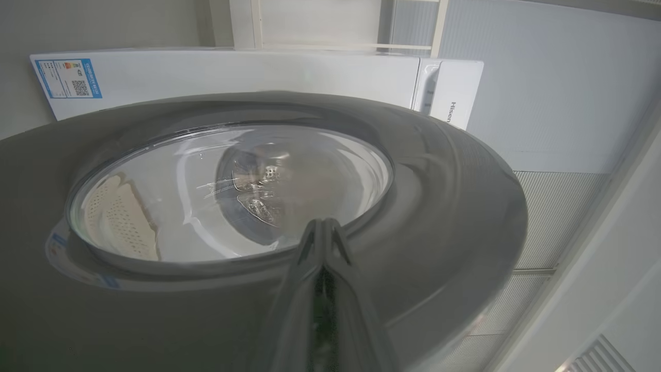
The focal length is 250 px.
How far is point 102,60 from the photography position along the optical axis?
28.7 centimetres
